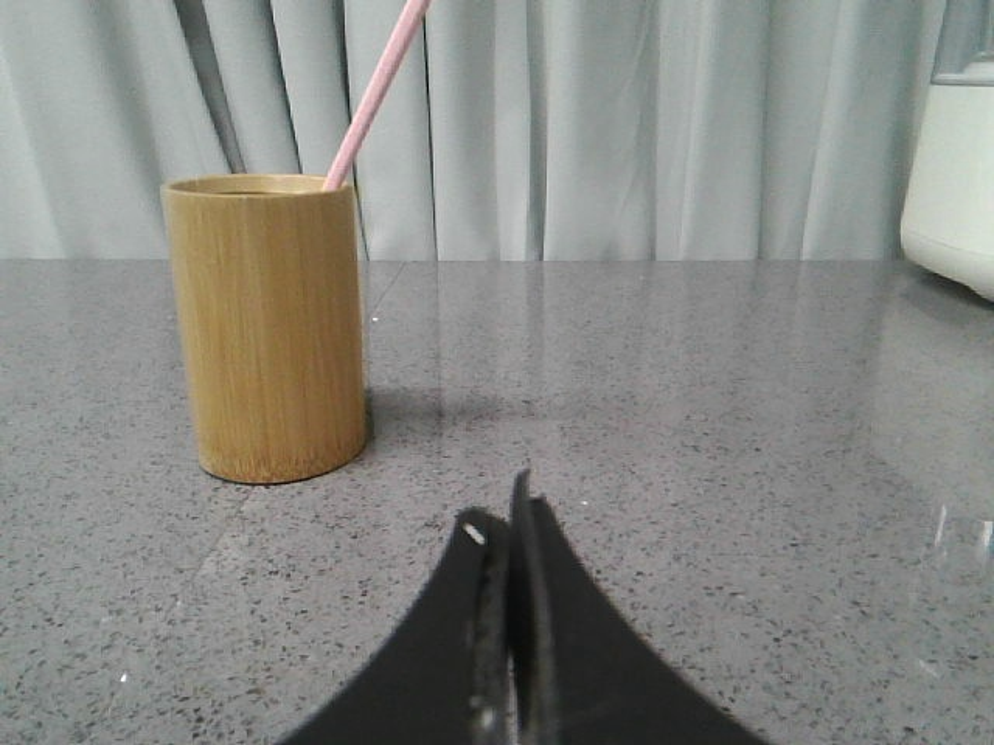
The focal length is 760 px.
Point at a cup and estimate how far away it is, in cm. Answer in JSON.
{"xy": [260, 244], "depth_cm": 31.3}
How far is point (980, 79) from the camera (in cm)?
56.2
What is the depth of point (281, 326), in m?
0.327
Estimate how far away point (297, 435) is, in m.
0.345
